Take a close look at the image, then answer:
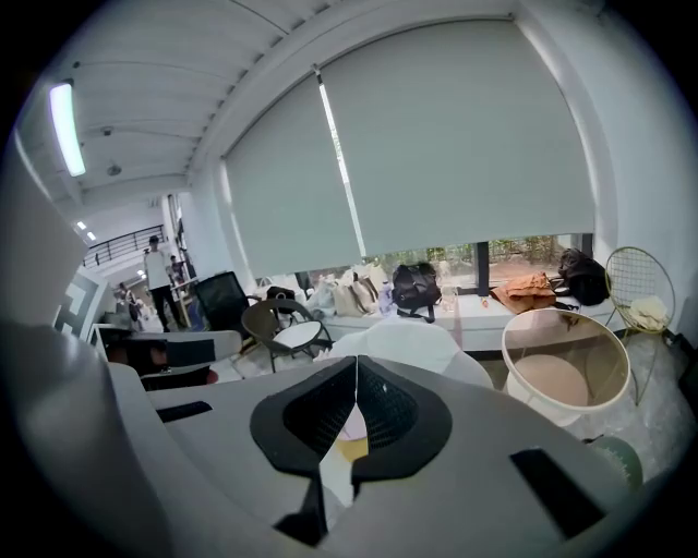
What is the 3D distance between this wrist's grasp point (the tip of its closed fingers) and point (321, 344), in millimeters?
1613

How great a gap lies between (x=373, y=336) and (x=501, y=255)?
3.637 ft

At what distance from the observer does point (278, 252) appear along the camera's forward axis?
5.418 feet

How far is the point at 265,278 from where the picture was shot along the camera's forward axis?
1990 millimetres

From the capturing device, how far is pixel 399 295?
3.710ft

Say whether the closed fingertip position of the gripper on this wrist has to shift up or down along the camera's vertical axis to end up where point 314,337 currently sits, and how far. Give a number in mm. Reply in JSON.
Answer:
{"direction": "down", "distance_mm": 337}

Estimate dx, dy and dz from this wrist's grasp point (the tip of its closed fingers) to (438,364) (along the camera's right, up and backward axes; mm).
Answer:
(355, -308, -494)

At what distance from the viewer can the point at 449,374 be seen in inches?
22.12

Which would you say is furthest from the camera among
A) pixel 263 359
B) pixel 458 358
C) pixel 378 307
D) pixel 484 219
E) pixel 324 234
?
pixel 263 359

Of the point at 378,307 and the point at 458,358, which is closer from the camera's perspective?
the point at 458,358

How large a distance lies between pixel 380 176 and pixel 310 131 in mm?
750

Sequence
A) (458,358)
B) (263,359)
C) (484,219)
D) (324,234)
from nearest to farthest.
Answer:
1. (458,358)
2. (484,219)
3. (324,234)
4. (263,359)

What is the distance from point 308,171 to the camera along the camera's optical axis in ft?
3.91

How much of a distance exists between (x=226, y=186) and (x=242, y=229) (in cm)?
70.2

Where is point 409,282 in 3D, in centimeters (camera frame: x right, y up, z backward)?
(38.2, -3.1, -113.3)

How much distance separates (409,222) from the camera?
3.330ft

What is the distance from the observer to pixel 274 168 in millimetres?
1321

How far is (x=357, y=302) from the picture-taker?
1.18m

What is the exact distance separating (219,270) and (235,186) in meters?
1.20

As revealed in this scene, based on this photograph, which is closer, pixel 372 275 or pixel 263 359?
pixel 372 275

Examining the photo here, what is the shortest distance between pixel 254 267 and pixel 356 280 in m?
1.53

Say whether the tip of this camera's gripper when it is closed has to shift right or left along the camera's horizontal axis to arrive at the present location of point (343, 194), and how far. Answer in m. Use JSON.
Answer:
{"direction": "left", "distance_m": 0.087}

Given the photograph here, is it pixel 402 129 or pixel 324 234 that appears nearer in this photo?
pixel 402 129

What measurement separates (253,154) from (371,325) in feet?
6.94

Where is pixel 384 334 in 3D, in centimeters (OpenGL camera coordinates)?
(14.6, -28.3, -80.7)

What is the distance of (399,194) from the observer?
3.213 feet

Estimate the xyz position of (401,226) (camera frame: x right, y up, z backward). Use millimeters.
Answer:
(307, 348, -1044)
